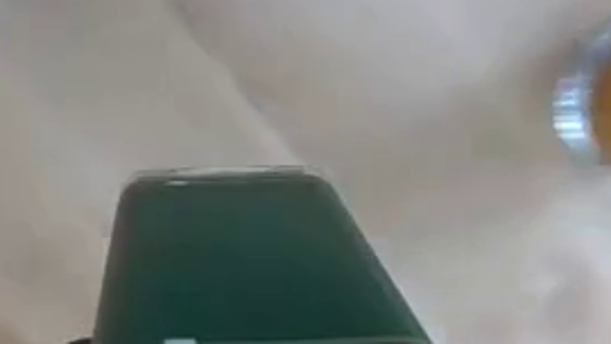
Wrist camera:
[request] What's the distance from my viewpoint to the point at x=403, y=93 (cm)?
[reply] 19.4 cm
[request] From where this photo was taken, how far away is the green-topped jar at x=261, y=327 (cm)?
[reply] 8.4 cm
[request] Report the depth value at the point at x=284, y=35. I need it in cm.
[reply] 18.1 cm
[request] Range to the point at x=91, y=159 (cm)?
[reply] 17.7 cm
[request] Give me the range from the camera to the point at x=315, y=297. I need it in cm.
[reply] 9.2 cm
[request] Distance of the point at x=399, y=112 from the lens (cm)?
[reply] 19.5 cm
